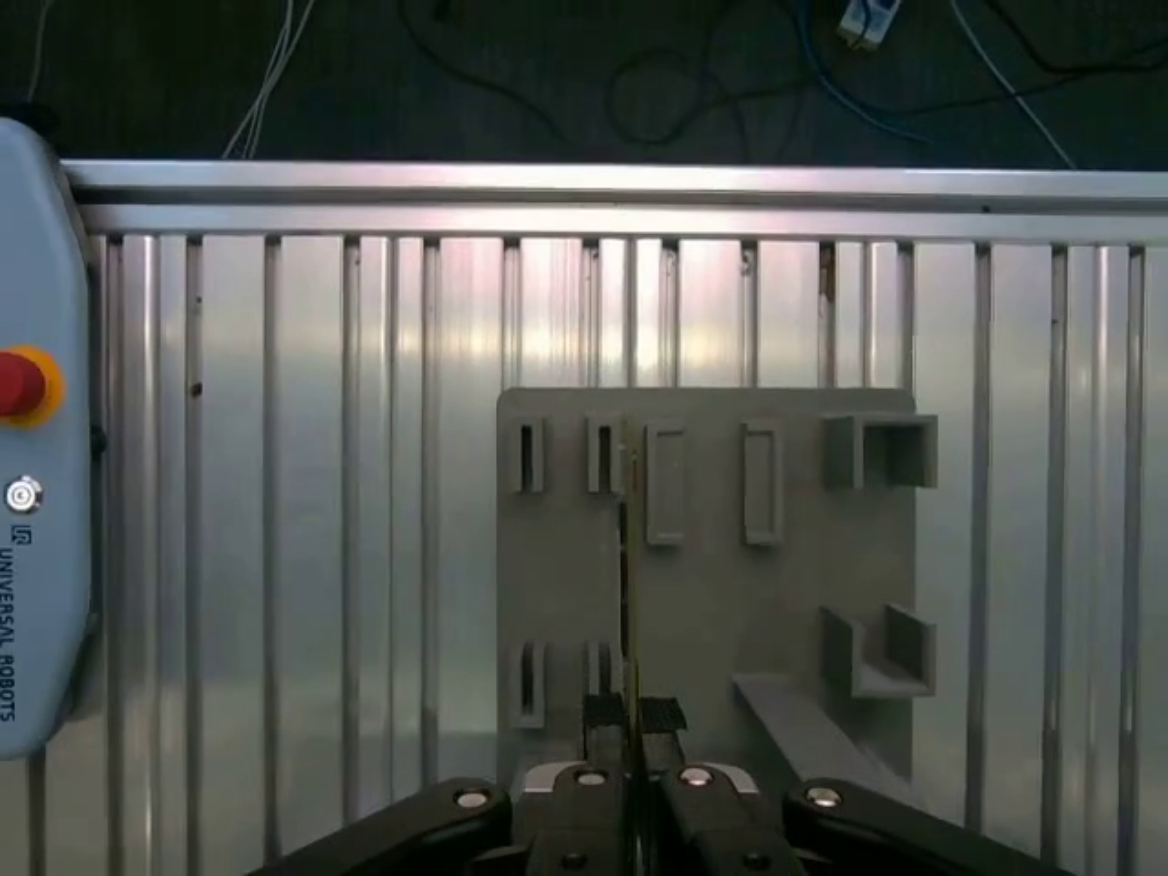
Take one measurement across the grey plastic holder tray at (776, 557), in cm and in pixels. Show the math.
Physical span ≈ 20.5 cm
Edge pixels: (499, 584), (913, 584)
Span in pixels = 913 - 499 = 414 px
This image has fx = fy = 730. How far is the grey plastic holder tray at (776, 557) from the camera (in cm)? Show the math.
Depth = focal length · physical span / span in pixels = 730 · 20.5 / 414 = 36.1 cm
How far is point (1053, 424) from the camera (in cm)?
36.6
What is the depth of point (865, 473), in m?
0.356
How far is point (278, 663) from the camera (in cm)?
36.2
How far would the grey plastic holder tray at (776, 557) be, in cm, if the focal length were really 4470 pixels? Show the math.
Depth = focal length · physical span / span in pixels = 4470 · 20.5 / 414 = 221.3 cm
